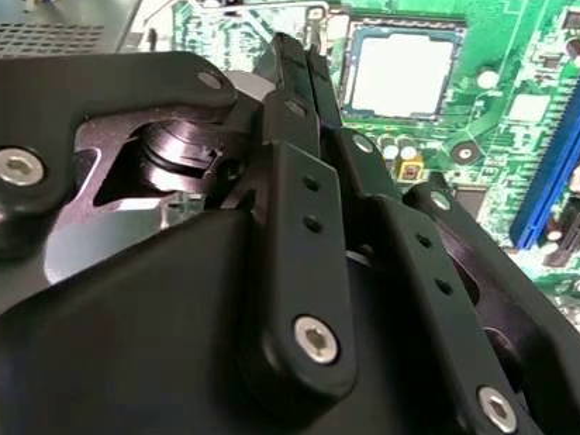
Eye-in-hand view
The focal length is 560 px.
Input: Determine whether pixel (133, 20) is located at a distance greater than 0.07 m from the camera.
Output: Yes.
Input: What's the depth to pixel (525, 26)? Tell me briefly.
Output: Looking through the camera, pixel (525, 26) is about 0.207 m away.
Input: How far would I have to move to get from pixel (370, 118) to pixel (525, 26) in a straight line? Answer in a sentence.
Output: Taking depth into account, pixel (370, 118) and pixel (525, 26) are 0.066 m apart.
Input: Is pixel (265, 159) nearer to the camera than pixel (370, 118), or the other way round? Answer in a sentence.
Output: Of pixel (265, 159) and pixel (370, 118), the one nearer the lens is pixel (265, 159).
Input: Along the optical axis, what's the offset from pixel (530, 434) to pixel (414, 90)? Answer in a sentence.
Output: The depth of pixel (414, 90) minus the depth of pixel (530, 434) comes out to 0.139 m.
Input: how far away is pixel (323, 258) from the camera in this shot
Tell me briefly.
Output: Pixel (323, 258) has a depth from the camera of 0.084 m.
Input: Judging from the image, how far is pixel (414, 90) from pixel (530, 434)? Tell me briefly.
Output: The Euclidean distance from pixel (414, 90) to pixel (530, 434) measures 0.160 m.
